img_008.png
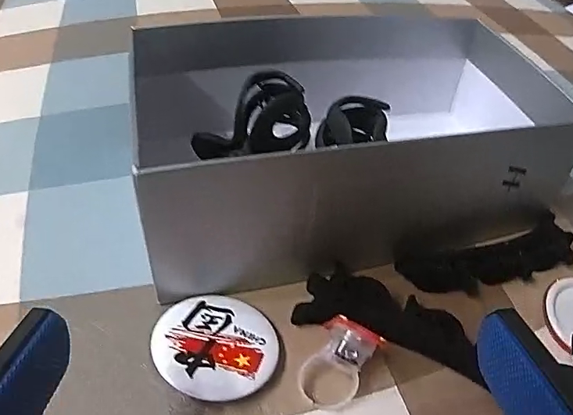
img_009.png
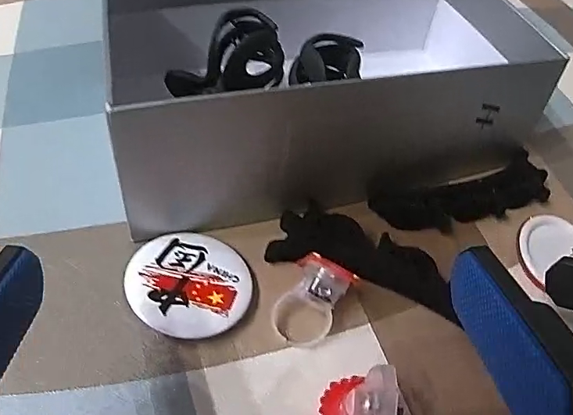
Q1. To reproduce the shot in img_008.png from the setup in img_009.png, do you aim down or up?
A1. up

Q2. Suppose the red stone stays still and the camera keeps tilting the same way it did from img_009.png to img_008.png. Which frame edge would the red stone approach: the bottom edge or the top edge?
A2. the bottom edge

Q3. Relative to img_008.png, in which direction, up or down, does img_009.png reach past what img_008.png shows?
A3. down

